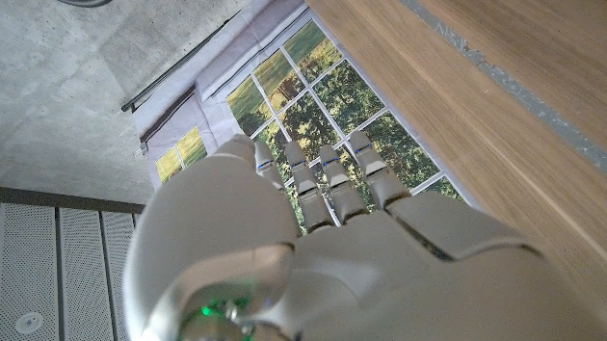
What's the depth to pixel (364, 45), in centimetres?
about 53.3 cm

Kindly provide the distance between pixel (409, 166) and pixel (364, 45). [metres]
about 0.288 m

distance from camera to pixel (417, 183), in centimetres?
about 51.5 cm

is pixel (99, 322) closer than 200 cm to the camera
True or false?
true

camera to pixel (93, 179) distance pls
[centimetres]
about 124.1 cm

